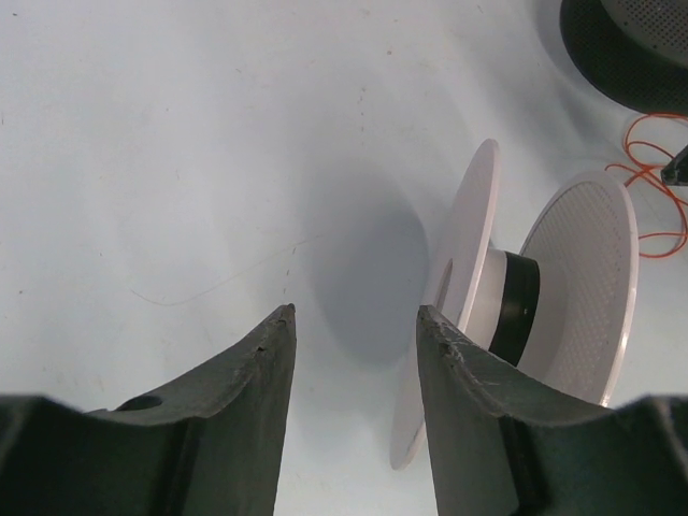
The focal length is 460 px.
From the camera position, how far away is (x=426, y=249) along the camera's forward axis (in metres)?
0.393

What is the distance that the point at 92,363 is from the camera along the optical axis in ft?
1.239

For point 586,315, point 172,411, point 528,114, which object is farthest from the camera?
point 528,114

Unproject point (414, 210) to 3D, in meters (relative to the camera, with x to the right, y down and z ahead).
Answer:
(0.062, -0.042, 0.402)

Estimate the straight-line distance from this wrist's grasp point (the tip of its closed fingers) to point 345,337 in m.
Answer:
0.232

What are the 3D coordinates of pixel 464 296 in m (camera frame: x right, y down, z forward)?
(0.049, 0.015, 0.186)

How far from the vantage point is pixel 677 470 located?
32 mm

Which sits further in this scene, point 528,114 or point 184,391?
point 528,114

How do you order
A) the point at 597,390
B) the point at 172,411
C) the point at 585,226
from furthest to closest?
the point at 585,226 → the point at 597,390 → the point at 172,411

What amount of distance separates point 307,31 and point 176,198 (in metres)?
0.206

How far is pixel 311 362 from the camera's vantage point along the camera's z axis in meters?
0.372

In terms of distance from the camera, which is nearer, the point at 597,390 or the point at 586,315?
the point at 597,390

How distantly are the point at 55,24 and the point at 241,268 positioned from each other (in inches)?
12.53

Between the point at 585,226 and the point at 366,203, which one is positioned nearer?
the point at 585,226

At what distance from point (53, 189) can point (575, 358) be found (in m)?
0.434

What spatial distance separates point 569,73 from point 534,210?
147 millimetres

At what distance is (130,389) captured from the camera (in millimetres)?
372

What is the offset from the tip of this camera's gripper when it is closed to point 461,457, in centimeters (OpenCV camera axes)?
(1.8, 1.8, -6.5)

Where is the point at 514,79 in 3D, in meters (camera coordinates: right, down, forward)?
(0.162, -0.170, 0.431)

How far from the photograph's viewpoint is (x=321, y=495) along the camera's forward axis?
0.348 metres

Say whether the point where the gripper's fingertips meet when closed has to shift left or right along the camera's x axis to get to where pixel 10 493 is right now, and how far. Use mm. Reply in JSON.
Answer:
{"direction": "left", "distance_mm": 28}

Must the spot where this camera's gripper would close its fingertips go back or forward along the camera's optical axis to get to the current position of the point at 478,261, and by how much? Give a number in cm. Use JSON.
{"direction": "forward", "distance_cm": 3.5}

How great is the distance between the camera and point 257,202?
40.8 centimetres

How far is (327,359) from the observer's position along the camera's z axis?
37.3 centimetres

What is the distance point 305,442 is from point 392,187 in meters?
0.223

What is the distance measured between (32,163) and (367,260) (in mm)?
314

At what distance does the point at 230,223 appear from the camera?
0.404 metres
